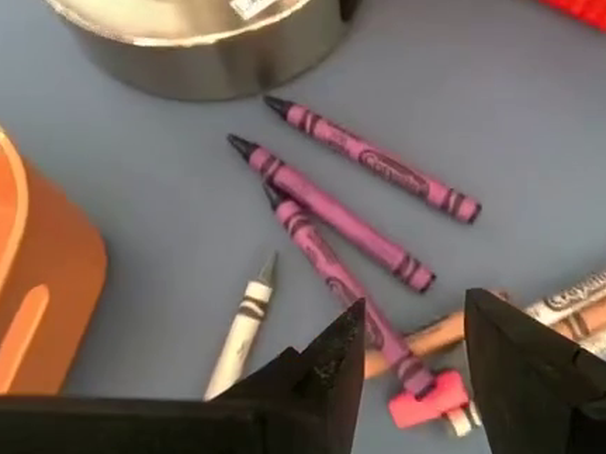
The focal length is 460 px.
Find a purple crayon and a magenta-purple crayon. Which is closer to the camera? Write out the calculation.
Purple crayon: at (388, 166), depth ~ 16.6 cm
Magenta-purple crayon: at (416, 377), depth ~ 13.7 cm
Comparison: 13.7 < 16.6
Answer: magenta-purple crayon
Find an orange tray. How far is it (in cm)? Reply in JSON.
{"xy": [7, 249], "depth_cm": 10.0}
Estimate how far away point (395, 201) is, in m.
0.169
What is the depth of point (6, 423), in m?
0.036
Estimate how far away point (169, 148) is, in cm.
17.2
